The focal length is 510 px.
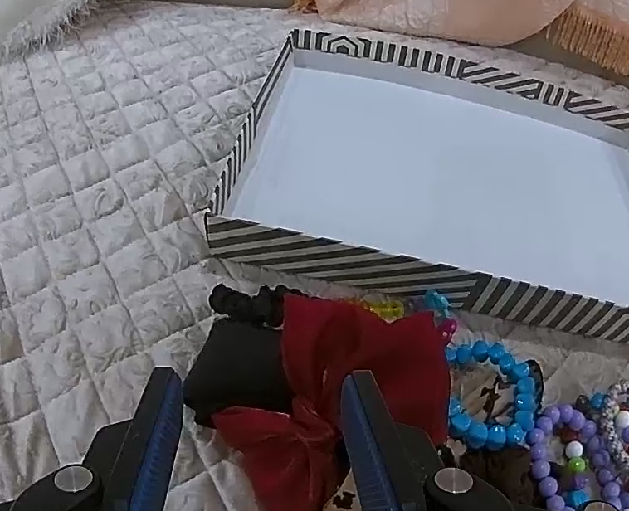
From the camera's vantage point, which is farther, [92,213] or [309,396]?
[92,213]

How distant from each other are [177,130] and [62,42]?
210mm

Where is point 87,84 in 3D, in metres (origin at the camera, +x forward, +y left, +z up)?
(0.397, 0.194, 0.151)

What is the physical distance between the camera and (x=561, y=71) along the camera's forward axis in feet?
1.614

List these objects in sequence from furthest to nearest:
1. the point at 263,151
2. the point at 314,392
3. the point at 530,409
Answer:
1. the point at 263,151
2. the point at 530,409
3. the point at 314,392

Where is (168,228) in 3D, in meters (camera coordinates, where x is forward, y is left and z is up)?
(0.302, 0.088, 0.017)

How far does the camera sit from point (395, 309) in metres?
0.272

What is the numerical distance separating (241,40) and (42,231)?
27.6cm

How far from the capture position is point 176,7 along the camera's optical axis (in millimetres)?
531

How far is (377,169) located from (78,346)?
22.2cm

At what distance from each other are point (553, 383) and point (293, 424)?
0.513 feet

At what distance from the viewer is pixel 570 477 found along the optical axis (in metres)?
0.209

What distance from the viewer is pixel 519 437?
20.1 cm

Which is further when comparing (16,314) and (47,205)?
(47,205)

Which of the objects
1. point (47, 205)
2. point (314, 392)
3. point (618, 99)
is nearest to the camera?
point (314, 392)

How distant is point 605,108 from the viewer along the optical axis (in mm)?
390

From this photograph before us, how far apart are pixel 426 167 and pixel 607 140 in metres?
0.203

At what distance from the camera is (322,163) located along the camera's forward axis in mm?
345

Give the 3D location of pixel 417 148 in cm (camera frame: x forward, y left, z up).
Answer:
(36.7, -7.7, 7.9)

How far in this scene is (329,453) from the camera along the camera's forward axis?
0.589ft

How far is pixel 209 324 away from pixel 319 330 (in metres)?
0.094

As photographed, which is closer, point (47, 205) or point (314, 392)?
point (314, 392)

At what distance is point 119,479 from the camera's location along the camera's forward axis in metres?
0.075
